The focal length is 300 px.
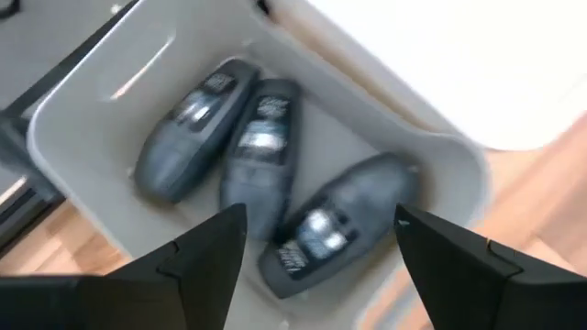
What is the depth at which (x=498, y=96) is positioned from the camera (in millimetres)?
132

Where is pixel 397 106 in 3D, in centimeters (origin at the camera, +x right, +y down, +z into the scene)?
(5.4, -3.2, 15.7)

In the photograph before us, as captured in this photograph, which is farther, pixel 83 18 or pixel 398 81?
pixel 83 18

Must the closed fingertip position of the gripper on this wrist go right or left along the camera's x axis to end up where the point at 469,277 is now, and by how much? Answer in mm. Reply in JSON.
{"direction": "right", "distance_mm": 30}

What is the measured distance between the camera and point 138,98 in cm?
18.4

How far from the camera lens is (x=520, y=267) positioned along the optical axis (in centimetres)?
6.0

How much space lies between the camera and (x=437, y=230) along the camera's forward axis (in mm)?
80

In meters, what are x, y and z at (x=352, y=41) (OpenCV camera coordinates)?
(0.028, -0.061, 0.144)

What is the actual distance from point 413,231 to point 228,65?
0.172 meters

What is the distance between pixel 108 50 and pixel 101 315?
0.159 metres

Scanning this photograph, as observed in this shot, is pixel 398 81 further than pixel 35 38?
No

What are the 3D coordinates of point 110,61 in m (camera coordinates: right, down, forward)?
(-0.100, -0.057, 0.158)

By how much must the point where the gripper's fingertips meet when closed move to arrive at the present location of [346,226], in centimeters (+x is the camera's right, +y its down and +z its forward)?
(1.8, 1.4, 5.7)

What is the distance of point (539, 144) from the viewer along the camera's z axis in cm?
12.2

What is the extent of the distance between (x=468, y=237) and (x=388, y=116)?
9.4 cm

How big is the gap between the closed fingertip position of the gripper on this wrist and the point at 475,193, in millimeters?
69

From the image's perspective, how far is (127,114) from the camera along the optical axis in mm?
182

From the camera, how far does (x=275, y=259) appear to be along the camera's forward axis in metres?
0.177

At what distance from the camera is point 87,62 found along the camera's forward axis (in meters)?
0.151

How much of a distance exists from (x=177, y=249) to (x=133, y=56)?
140 millimetres

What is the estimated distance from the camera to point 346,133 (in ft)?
0.689

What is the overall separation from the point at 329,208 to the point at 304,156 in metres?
0.053

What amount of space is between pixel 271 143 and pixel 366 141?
6.9cm

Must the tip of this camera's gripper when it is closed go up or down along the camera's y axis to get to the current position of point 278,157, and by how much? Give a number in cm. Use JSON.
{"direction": "up", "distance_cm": 2.5}

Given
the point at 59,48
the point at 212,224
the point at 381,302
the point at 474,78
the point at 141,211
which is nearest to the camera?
the point at 212,224

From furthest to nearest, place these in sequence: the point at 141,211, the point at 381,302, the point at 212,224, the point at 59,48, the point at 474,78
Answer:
the point at 59,48 > the point at 381,302 > the point at 141,211 > the point at 474,78 > the point at 212,224

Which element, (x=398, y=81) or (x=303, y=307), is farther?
(x=303, y=307)
